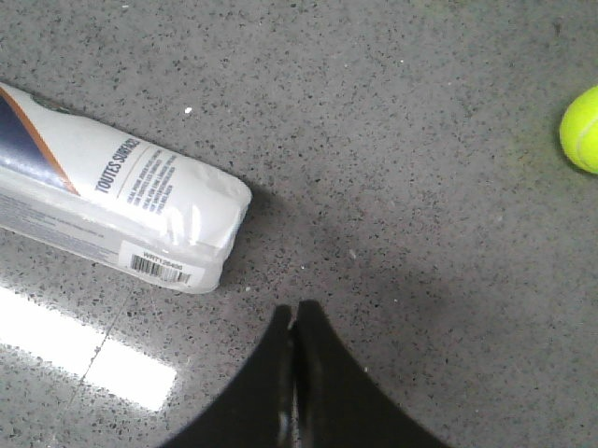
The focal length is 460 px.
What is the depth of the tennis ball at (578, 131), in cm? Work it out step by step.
Actual span ≈ 5.0 cm
Opposite edges: (578, 97), (578, 166)
Span in pixels = 166 - 97 = 69 px
Distance = focal length × actual span / span in pixels = 460 × 5.0 / 69 = 33.3 cm
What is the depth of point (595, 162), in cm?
33.1
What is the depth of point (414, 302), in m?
0.327
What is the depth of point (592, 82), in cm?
38.4
